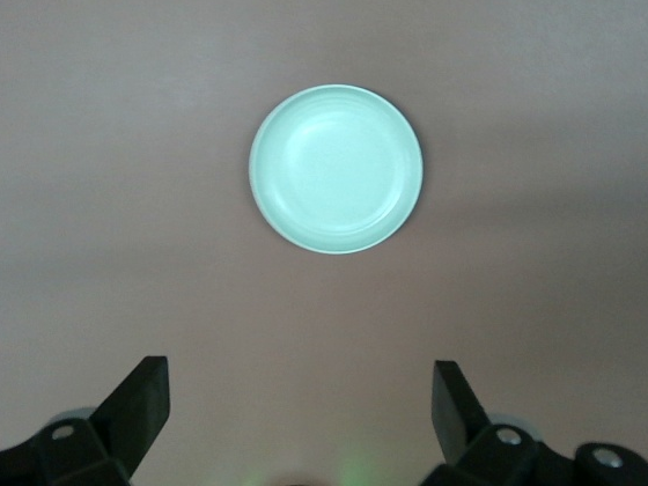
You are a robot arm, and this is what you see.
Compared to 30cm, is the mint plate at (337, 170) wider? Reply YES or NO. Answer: NO.
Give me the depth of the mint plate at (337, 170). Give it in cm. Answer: 54cm.
